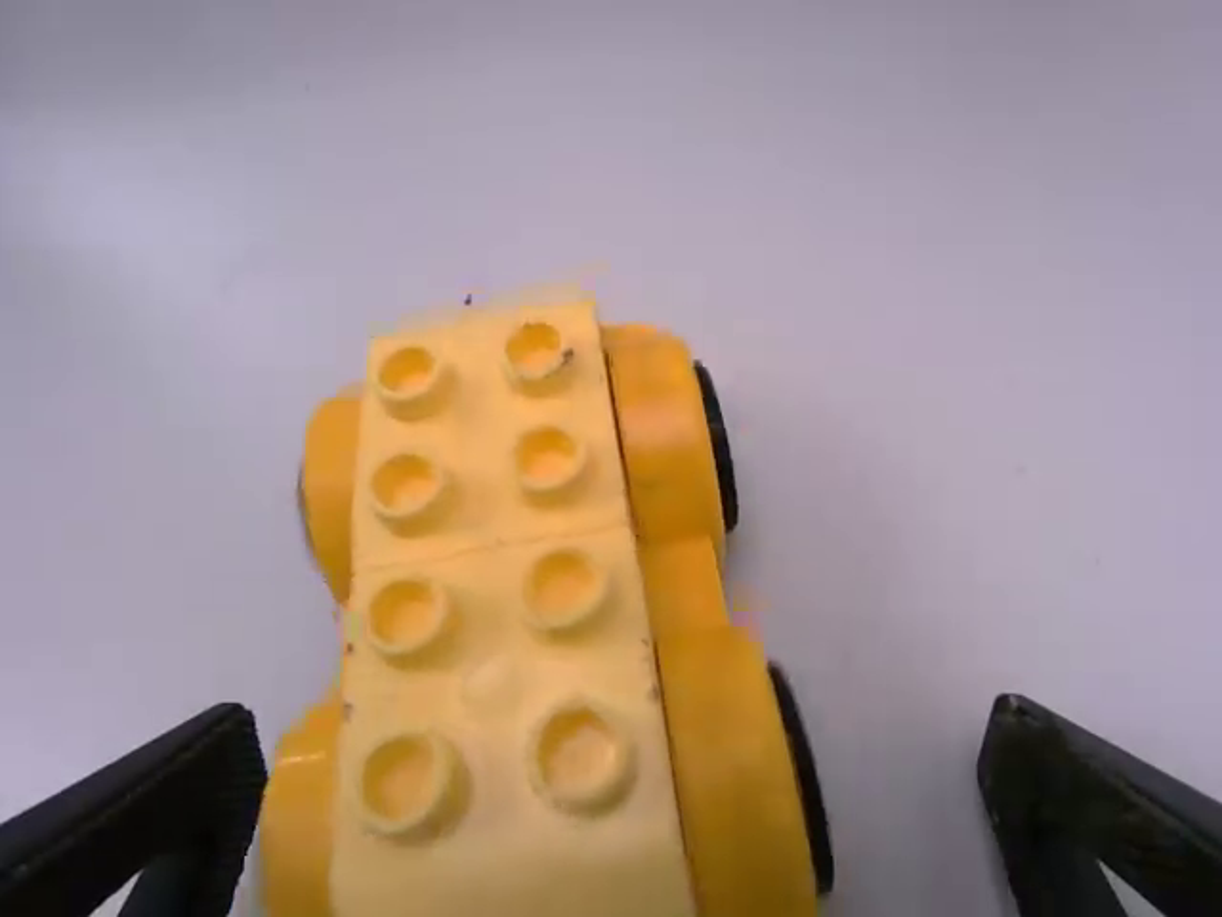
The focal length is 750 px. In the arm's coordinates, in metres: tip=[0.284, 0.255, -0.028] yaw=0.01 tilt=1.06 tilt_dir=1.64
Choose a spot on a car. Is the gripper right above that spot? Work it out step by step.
Car: pixel (516, 633)
Going straight down, the gripper lands at: (618, 741)
Offset right in the image ≈ -0.007 m
Offset up in the image ≈ 0.004 m
Image right, in the arm's axes = (cos(yaw), sin(yaw)) = (cos(0.01), sin(0.01)) = (1.000, 0.010)
Image up, in the arm's axes = (-sin(yaw), cos(yaw)) = (-0.010, 1.000)
Move = offset right · image right + offset up · image up = -0.007 · (1.000, 0.010) + 0.004 · (-0.010, 1.000) = (-0.007, 0.004) m
Goal = tip + move = (0.284, 0.255) + (-0.007, 0.004) = (0.277, 0.259) m
Distance to move = √((-0.007)² + 0.004²) = 0.008 m
Lined up (within 0.02 m)? 0.008 < 0.02, so yes
